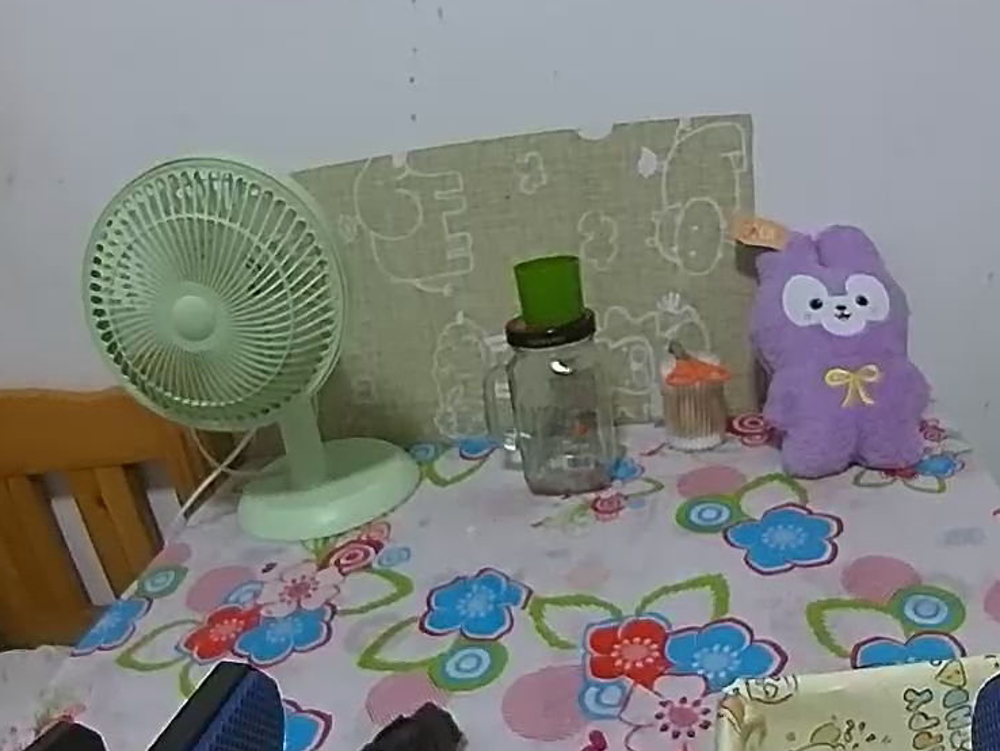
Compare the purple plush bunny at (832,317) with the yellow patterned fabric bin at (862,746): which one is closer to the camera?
yellow patterned fabric bin
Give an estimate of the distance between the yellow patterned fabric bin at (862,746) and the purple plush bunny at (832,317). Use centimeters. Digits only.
42.9
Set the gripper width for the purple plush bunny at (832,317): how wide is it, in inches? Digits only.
4.8
